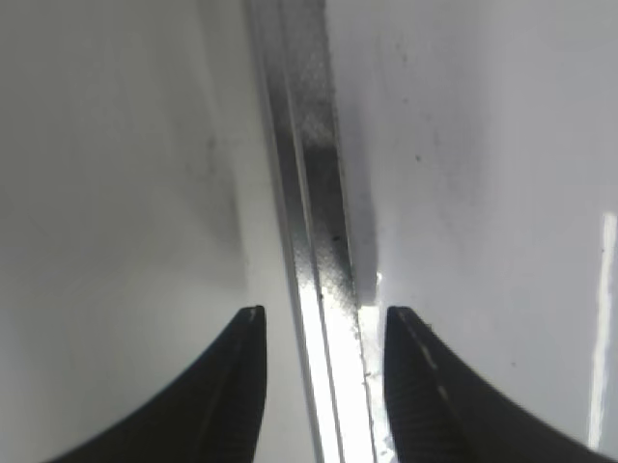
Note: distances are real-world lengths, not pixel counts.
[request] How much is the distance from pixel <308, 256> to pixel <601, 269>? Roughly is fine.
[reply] 0.09 m
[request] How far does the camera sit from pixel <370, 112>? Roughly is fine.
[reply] 0.13 m
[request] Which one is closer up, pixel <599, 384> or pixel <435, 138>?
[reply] pixel <435, 138>
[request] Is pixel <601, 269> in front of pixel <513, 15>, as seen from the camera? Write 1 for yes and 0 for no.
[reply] 0
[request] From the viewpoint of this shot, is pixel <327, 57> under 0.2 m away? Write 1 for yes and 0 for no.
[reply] 1
